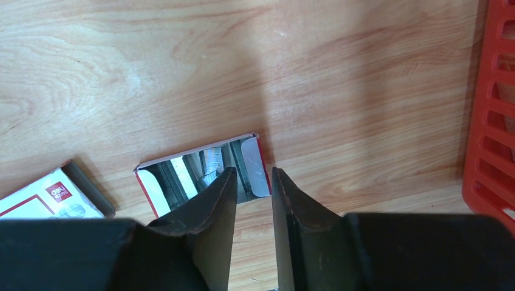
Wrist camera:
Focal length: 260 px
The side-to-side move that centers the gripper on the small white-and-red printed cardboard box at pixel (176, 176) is 39 millimeters left.
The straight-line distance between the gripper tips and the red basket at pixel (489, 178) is 134 millimeters.
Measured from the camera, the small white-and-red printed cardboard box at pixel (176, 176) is 150 millimeters away.
